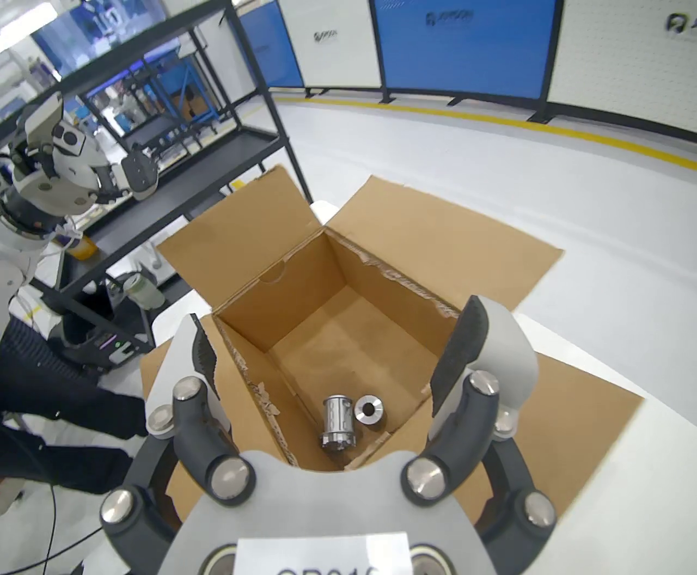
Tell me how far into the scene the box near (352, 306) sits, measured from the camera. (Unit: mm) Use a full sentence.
In this image, the depth of the box near (352, 306) is roughly 514 millimetres.
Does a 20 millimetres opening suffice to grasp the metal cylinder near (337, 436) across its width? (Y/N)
N.
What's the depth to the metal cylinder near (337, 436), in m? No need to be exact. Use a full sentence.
From where the picture was taken, the metal cylinder near (337, 436) is about 0.33 metres away.
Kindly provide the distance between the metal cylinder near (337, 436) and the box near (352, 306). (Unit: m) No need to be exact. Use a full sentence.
The distance of the metal cylinder near (337, 436) from the box near (352, 306) is about 0.23 metres.
